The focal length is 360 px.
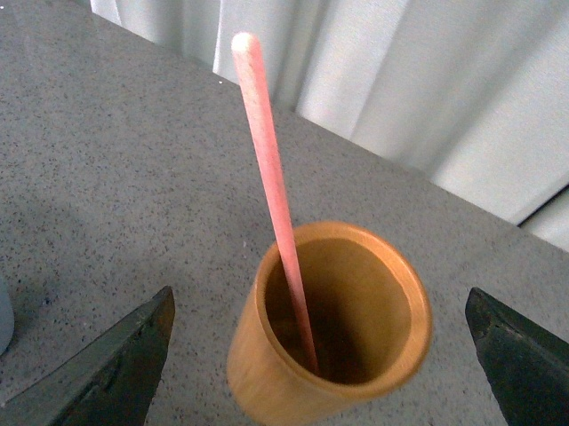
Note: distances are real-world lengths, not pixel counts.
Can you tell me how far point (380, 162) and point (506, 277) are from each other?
17.8 centimetres

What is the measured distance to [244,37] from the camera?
10.3 centimetres

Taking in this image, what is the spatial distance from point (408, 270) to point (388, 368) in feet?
0.15

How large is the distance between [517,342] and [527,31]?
1.114 ft

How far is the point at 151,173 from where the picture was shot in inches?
12.99

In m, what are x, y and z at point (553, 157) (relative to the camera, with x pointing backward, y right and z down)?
(-0.341, 0.261, -0.059)

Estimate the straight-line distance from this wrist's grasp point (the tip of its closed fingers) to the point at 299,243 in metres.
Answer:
0.06

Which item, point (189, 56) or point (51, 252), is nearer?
point (51, 252)

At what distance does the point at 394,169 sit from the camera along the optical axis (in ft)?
1.36

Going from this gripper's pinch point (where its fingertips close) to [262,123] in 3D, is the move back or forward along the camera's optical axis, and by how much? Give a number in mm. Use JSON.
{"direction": "forward", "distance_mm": 18}

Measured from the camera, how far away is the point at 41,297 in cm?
24.2

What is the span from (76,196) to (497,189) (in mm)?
426

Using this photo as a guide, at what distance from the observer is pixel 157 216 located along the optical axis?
0.991 feet

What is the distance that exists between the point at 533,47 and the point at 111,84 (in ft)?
1.38

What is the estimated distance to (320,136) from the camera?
1.382ft

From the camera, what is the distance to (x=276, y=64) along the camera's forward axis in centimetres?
42.3

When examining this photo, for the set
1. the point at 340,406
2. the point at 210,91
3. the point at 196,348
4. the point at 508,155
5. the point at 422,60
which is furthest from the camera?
the point at 210,91

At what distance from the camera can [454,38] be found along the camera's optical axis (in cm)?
32.2

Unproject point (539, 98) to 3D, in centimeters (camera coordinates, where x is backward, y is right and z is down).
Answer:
(-31.6, 22.9, -10.7)

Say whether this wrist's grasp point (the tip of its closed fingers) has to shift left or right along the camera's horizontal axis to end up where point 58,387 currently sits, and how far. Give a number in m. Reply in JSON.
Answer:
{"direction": "left", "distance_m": 0.049}

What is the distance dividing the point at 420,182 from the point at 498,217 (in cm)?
9.8

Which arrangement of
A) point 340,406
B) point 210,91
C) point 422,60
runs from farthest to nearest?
point 210,91
point 422,60
point 340,406

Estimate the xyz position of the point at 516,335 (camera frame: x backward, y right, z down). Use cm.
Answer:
(-8.1, 5.3, 2.7)

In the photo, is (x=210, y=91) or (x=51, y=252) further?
(x=210, y=91)

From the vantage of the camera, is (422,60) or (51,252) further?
(422,60)

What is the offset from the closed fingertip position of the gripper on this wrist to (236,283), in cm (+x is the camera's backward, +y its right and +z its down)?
(-18.1, -4.7, 3.0)

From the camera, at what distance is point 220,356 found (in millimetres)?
246
